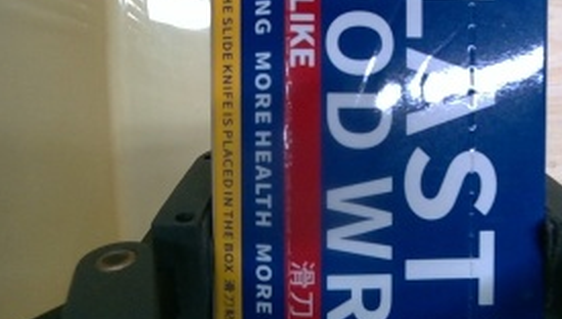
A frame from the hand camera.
Operator: the depth at the surface at (338,140), in cm?
Robot: approximately 7.2 cm
Operator: the depth at the surface at (436,297), in cm?
Robot: approximately 7.3 cm
Operator: the depth at the surface at (307,5), in cm?
Robot: approximately 7.1 cm
Operator: the depth at the surface at (99,162), in cm?
Robot: approximately 24.1 cm
Operator: the depth at the surface at (62,221), in cm?
Robot: approximately 19.3 cm
Operator: the depth at the surface at (252,178), in cm?
Robot: approximately 7.3 cm
Operator: What is the distance between the camera and the surface at (303,238), in cm?
Robot: approximately 7.3 cm
Operator: Please compute the straight-line distance between the surface at (99,162) and the surface at (338,140). Use cm.
Robot: approximately 19.9 cm
